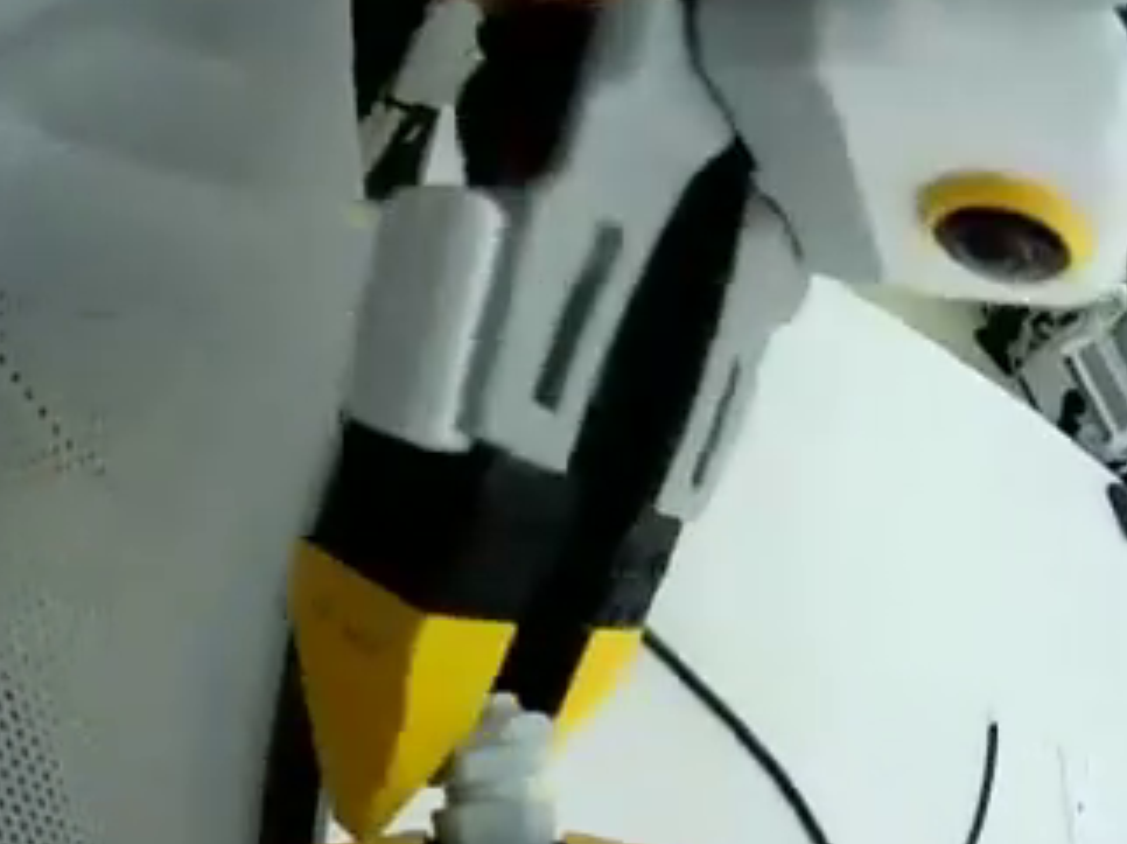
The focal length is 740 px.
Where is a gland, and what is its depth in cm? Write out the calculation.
Pixel: (502, 782)
Edge pixels: (446, 797), (551, 790)
Span in the image = √((551 - 446)² + (797 - 790)²) = 105 px
Physical span ≈ 1.7 cm
Depth = focal length × physical span / span in the image = 740 × 1.7 / 105 = 12.0 cm
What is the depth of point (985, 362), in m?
2.98
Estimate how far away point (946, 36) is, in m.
0.06
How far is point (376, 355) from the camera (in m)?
0.09
